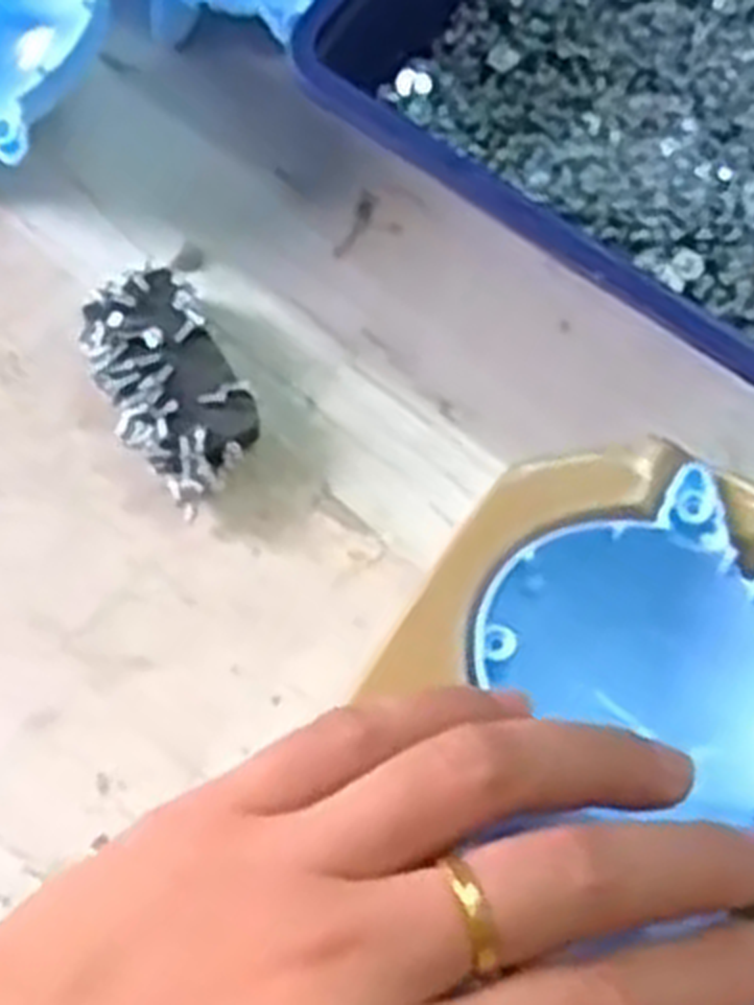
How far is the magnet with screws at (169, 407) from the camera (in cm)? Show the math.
Edge pixels: (105, 284), (219, 483)
Physical size ≈ 5.6 cm
Size in the image = √((219 − 105)² + (483 − 284)²) = 229 px
Focal length ≈ 1480 px
Distance = focal length × physical size ÷ size in the image = 1480 × 5.6 ÷ 229 = 36.2 cm
